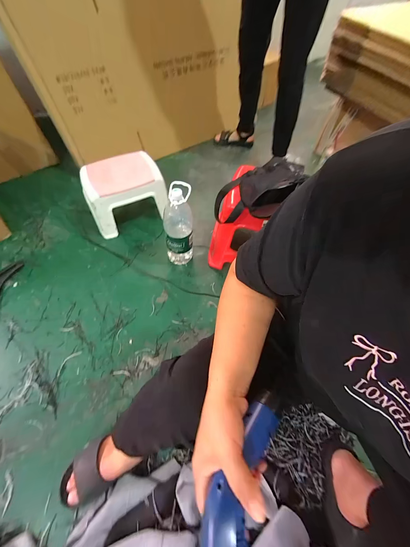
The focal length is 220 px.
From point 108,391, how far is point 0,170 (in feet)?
3.57

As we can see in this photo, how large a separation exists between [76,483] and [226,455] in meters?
0.54

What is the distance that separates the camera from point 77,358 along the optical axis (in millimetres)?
707

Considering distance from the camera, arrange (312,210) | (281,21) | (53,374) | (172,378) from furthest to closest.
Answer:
(281,21)
(53,374)
(172,378)
(312,210)

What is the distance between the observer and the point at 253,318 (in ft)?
1.06

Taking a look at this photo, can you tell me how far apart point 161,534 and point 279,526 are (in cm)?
26.1

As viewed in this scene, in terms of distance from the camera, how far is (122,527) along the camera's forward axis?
0.52 m

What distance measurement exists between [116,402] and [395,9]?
1.74 metres

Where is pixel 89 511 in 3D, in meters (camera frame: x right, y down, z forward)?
(-0.277, 0.573, 0.535)

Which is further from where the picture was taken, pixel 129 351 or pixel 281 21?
pixel 281 21

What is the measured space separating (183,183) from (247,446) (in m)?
0.65

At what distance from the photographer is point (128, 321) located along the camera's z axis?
771 mm

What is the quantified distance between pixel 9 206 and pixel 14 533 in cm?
114.5

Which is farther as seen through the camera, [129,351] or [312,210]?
[129,351]

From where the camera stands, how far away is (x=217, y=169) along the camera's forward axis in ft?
3.86

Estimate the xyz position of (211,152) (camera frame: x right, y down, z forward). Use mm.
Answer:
(34, -673, 1232)

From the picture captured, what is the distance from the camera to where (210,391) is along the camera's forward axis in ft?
0.89

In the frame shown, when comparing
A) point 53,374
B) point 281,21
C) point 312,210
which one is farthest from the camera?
point 281,21

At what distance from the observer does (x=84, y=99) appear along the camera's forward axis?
0.95 metres

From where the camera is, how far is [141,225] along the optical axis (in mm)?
978

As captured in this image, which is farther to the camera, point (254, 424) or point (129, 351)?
point (129, 351)

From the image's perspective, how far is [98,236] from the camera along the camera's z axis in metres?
0.94

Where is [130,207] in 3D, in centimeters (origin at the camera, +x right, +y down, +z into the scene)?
(-30.8, -27.3, 92.2)
